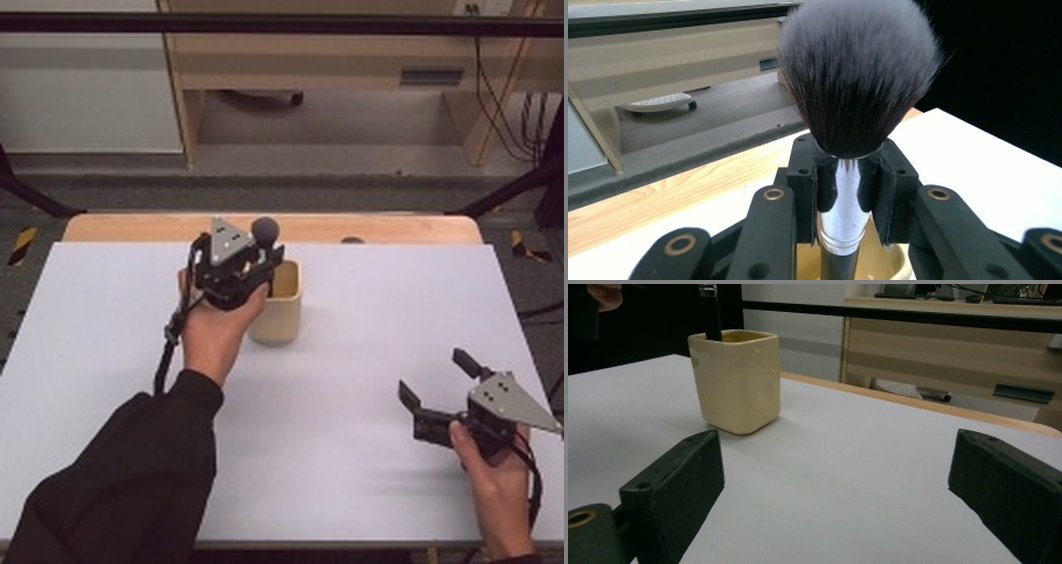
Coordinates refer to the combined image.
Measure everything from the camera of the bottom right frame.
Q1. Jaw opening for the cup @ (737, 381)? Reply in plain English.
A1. I'd say 0.097 m.

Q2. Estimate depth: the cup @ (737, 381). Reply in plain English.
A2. Close to 0.266 m.

